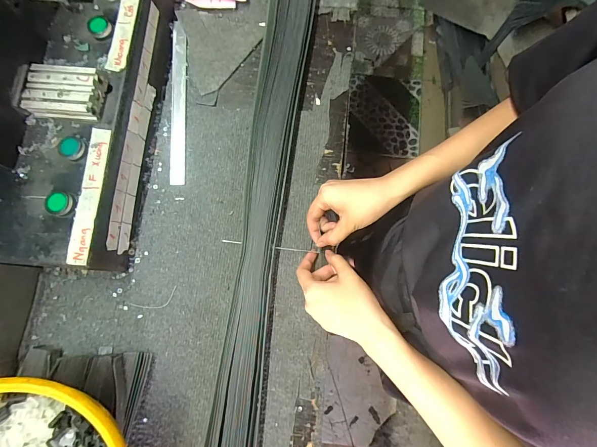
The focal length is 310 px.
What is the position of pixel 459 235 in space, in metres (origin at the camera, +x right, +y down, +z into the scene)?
(0.138, 0.011, 0.270)

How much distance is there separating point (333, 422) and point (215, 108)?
4.423ft

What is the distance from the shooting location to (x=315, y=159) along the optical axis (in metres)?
0.47

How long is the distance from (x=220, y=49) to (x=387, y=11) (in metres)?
1.68

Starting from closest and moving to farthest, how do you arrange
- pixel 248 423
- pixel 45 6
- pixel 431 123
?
pixel 248 423 → pixel 45 6 → pixel 431 123

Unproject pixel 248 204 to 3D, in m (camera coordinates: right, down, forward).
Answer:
(-0.070, -0.026, 0.436)

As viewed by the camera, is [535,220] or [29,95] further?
[29,95]

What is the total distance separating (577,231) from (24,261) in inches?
20.09

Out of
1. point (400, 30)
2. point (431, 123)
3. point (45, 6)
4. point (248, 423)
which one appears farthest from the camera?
point (400, 30)

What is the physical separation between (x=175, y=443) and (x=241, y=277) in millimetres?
225

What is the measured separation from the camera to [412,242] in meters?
0.33

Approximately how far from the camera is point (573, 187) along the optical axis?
176 mm

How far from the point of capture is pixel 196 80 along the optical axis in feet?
1.64

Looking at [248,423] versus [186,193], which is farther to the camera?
[186,193]

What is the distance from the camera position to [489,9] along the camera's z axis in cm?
108.4

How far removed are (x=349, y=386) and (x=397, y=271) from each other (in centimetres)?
117.8

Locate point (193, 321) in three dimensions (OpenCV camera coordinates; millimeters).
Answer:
(-144, 134, 428)

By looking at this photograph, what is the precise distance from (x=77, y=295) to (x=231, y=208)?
0.796 ft

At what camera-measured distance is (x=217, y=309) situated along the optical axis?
43.2cm

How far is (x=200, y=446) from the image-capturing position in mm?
397

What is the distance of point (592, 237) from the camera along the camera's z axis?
0.542 feet

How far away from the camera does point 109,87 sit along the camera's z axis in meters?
0.41

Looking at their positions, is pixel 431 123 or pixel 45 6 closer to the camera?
pixel 45 6
